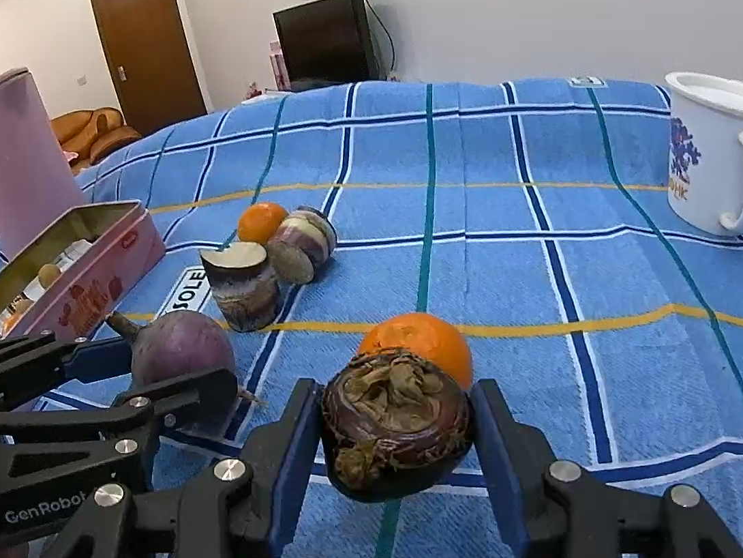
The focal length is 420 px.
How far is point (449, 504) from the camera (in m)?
0.132
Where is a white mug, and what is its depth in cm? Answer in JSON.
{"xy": [727, 130], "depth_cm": 18.2}
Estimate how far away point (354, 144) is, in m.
0.366
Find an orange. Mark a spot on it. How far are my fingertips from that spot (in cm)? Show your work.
Where the fingertips would meet: pixel (397, 397), depth ≈ 12.9 cm
Orange: pixel (428, 336), depth ≈ 15.5 cm
Ahead = object depth - fingertip depth = 15.5 - 12.9 = 2.6 cm
Right of the fingertips ≈ 1.2 cm
Down from the fingertips ≈ -1.6 cm
Straight-line distance = sqrt(ahead^2 + right^2 + down^2) = sqrt(2.6^2 + 1.2^2 + (-1.6)^2) = 3.3 cm
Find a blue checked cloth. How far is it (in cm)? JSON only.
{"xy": [587, 340], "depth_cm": 17.8}
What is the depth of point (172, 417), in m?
0.127
